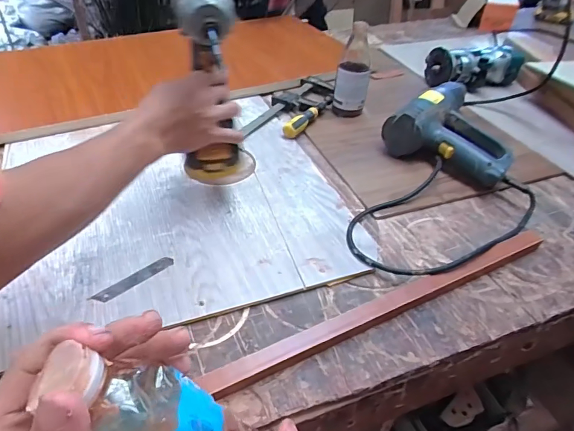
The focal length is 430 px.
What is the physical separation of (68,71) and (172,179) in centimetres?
46.5

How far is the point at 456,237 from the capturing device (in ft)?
1.99

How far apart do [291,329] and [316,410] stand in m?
0.09

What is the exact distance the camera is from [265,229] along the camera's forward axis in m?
0.59

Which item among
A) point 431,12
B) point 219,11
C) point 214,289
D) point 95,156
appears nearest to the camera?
point 95,156

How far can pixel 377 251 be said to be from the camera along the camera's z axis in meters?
0.57

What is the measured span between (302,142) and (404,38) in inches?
24.48

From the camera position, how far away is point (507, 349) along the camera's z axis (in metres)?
0.53

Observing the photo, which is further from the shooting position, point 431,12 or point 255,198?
point 431,12

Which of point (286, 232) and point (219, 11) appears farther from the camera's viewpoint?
point (286, 232)

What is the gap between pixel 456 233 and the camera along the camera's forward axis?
2.024ft

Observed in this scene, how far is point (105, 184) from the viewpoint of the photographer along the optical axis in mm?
396

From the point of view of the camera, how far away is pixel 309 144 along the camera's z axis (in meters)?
0.77

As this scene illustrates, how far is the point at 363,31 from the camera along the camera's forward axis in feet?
2.46

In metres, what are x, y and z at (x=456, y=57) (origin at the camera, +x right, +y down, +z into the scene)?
(0.358, -0.335, 0.922)

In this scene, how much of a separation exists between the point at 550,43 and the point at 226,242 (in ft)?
3.50

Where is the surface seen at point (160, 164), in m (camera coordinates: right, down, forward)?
(-0.206, -0.083, 0.684)

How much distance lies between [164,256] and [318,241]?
20.3 cm

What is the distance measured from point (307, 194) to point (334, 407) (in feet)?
1.03

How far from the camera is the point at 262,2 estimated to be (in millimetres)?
1523

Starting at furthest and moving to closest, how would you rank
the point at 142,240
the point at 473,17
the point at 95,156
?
1. the point at 473,17
2. the point at 142,240
3. the point at 95,156

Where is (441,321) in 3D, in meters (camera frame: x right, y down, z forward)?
(0.176, 0.121, 0.497)

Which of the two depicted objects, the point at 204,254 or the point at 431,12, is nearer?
the point at 204,254
